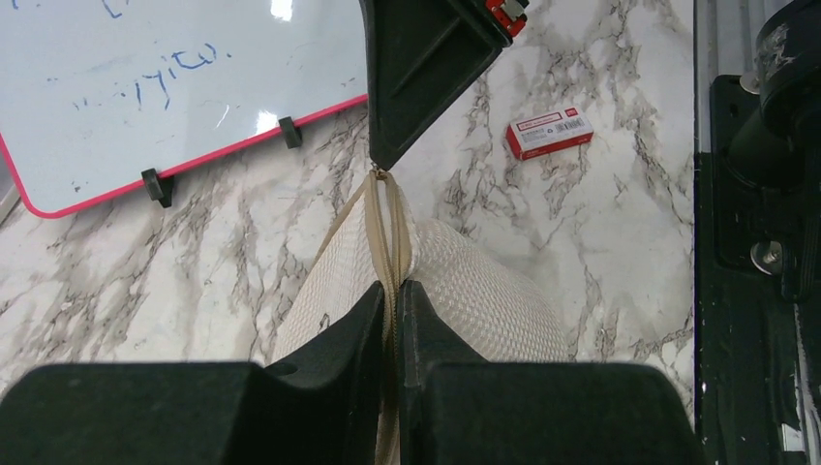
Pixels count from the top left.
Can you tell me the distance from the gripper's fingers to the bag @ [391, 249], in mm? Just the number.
15
